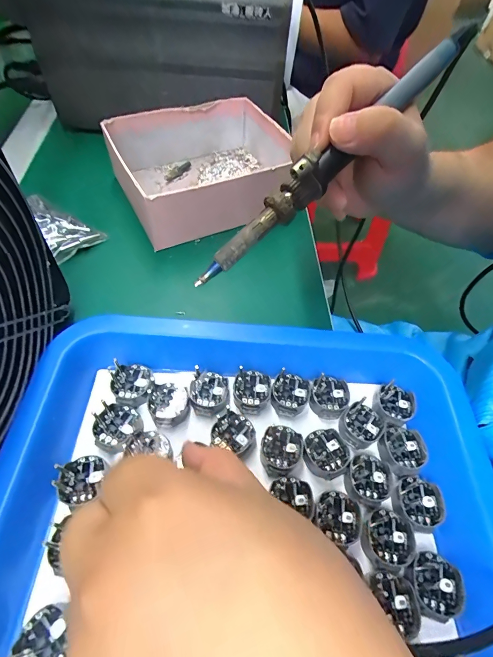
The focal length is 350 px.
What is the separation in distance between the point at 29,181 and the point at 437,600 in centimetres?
46.1

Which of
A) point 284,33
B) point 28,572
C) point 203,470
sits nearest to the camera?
point 203,470

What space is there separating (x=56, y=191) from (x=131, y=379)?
0.240 m

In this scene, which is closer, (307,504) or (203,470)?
(203,470)

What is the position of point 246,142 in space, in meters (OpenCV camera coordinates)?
(0.000, -0.219, 0.414)

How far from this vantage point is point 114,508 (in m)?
0.114

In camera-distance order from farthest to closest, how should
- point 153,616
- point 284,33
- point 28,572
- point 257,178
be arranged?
point 284,33 > point 257,178 > point 28,572 > point 153,616

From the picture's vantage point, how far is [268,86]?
371mm

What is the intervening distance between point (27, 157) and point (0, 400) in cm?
44.7

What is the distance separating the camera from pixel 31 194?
341 mm

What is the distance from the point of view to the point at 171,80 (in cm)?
37.3

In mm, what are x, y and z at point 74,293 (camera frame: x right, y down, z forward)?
(-139, -28, 283)

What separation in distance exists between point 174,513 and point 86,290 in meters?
0.234

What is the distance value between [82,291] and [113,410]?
0.117 metres

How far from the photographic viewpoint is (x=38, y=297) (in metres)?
0.219

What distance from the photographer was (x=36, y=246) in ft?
0.701

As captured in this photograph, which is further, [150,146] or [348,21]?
[348,21]

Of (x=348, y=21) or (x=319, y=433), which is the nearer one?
(x=319, y=433)

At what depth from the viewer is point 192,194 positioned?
286mm

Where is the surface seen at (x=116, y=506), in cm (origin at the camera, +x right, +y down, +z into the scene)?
(-4.2, 5.8, 11.4)

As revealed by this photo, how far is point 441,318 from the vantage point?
3.562 feet

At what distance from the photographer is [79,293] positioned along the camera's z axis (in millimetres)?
285

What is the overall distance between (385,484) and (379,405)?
0.050 metres
